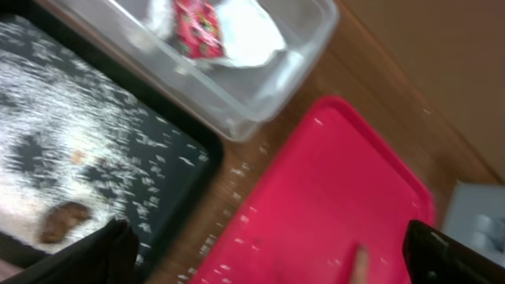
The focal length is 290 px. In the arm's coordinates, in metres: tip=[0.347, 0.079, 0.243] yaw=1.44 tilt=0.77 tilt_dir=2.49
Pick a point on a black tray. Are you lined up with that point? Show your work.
Black tray: at (9, 4)
Going straight down, the gripper lands at: (168, 201)
Error right in the image ≈ -0.162 m
Error up in the image ≈ 0.186 m
Image right, in the arm's axes = (cos(yaw), sin(yaw)) = (cos(1.44), sin(1.44)) = (0.130, 0.991)
Image up, in the arm's axes = (-sin(yaw), cos(yaw)) = (-0.991, 0.130)
Move = error right × image right + error up × image up = -0.162 × (0.130, 0.991) + 0.186 × (-0.991, 0.130) = (-0.205, -0.136) m
Target = tip + move = (0.347, 0.079) + (-0.205, -0.136) = (0.142, -0.057) m
Distance to move = √((-0.205)² + (-0.136)²) = 0.246 m
Lined up (within 0.02 m)? 0.246 ≥ 0.02, so no
